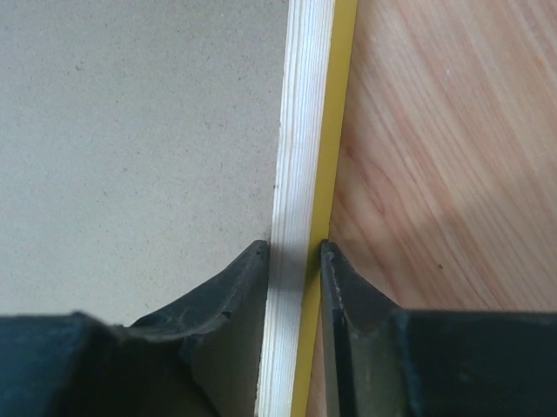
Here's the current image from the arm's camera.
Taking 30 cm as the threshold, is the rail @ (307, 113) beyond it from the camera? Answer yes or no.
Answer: No.
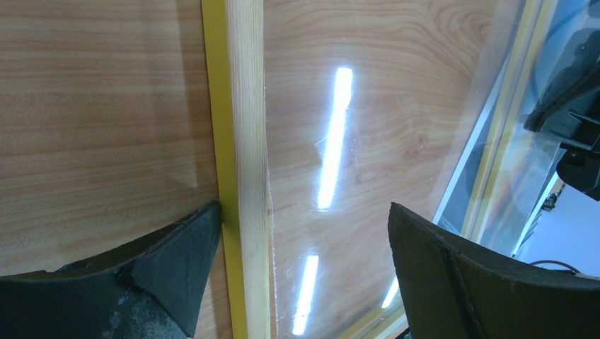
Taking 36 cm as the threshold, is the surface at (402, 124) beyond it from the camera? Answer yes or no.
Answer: No.
